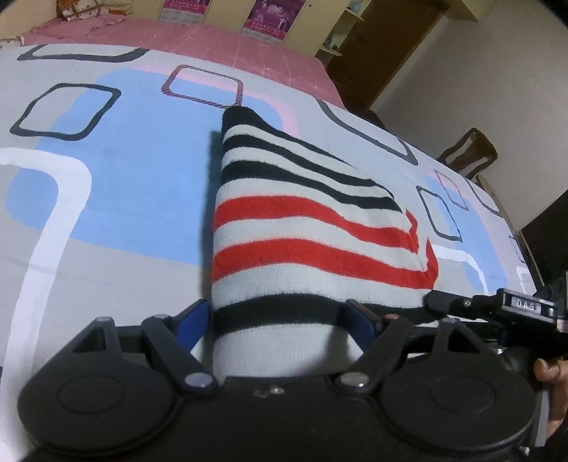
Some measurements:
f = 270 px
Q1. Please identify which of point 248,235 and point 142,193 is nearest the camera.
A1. point 248,235

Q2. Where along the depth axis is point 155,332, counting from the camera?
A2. around 83mm

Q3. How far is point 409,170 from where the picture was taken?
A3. around 447mm

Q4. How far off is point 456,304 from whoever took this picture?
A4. around 188mm

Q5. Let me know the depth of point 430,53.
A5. around 2161mm

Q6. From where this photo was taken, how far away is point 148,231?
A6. around 173mm

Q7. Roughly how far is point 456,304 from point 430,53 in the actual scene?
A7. around 3460mm

